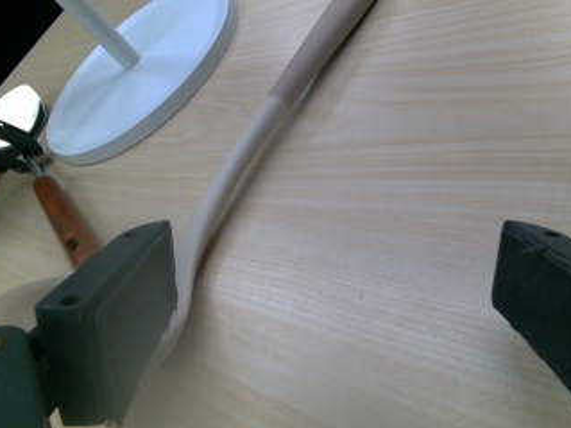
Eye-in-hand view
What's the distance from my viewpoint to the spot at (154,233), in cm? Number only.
9.1

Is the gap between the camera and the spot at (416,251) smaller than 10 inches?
yes

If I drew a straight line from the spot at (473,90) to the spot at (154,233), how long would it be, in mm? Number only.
151

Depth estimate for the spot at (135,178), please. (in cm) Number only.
27.1

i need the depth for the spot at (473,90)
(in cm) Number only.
17.0

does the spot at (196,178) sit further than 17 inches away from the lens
no

